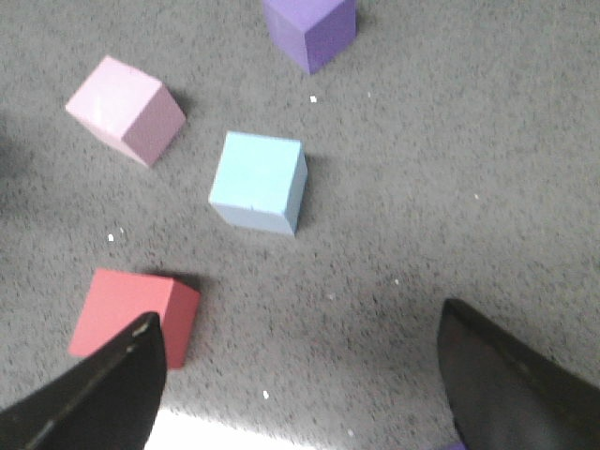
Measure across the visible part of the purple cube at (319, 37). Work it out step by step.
Actual size ≈ 7.9 cm
Edge pixels: (271, 37), (354, 37)
Size in the image = 354 − 271 = 83 px
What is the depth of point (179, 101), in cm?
44.7
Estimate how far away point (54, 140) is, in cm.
44.9
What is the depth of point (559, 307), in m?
0.349
